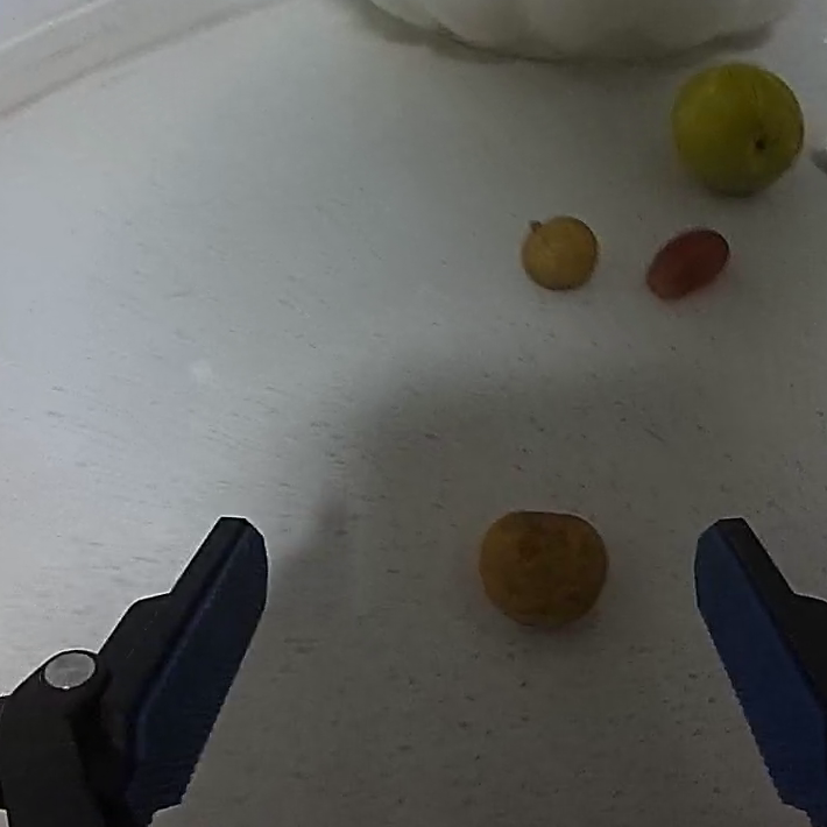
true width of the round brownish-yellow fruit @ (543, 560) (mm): 27
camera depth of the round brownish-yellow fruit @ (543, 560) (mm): 143
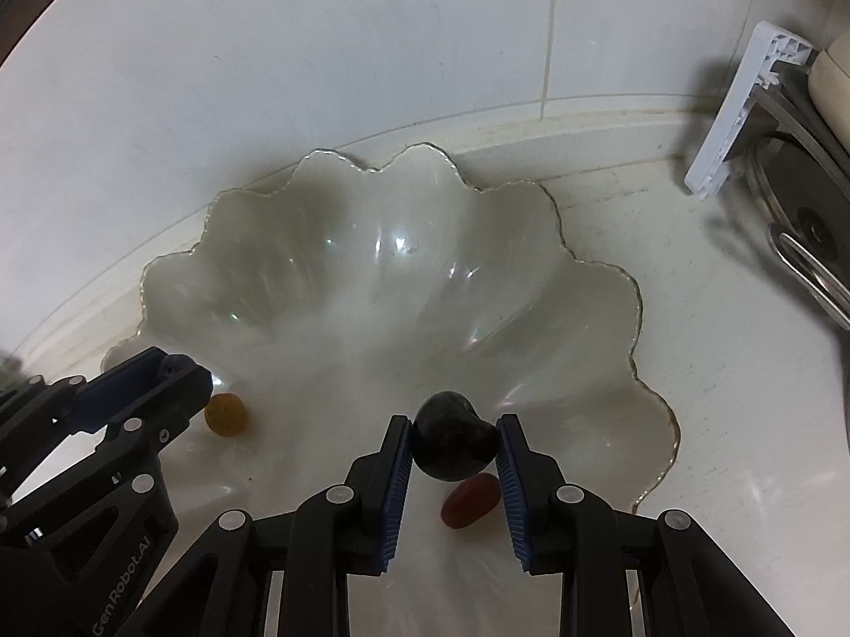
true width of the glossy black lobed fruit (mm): 28
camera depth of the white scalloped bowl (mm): 211
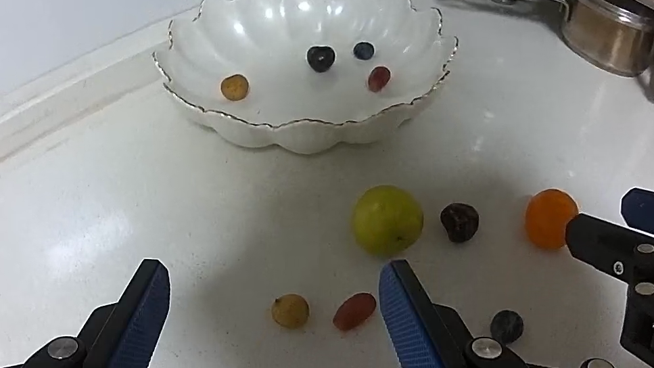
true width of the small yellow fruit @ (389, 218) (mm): 47
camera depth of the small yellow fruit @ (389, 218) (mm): 256
